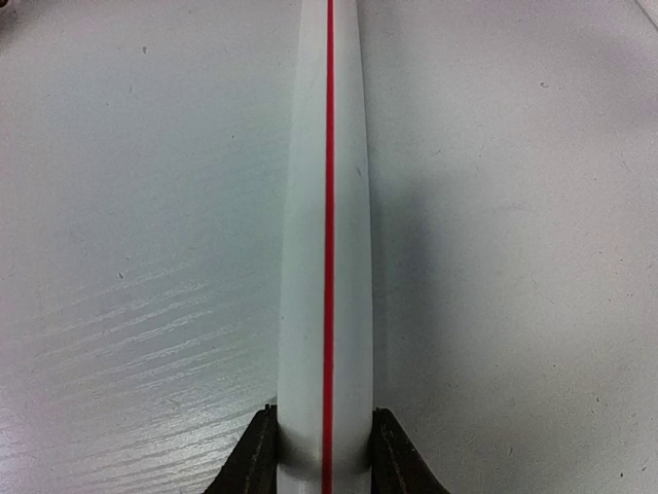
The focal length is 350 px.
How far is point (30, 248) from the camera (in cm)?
10.2
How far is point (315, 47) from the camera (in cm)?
12.8
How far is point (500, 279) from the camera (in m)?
0.109
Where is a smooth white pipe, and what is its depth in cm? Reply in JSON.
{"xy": [325, 398], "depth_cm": 8.8}
